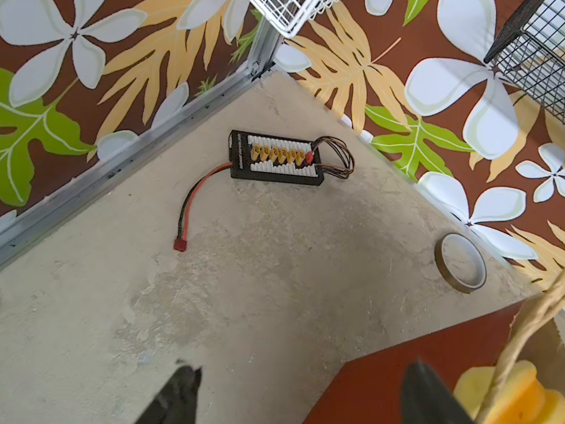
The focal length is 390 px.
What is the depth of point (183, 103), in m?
0.61
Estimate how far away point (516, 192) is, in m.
0.63
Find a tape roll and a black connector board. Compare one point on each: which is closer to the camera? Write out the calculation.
Tape roll: at (452, 244), depth ≈ 63.0 cm
Black connector board: at (268, 157), depth ≈ 55.5 cm
Comparison: 55.5 < 63.0
Closer to the camera: black connector board
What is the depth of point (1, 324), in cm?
34.9
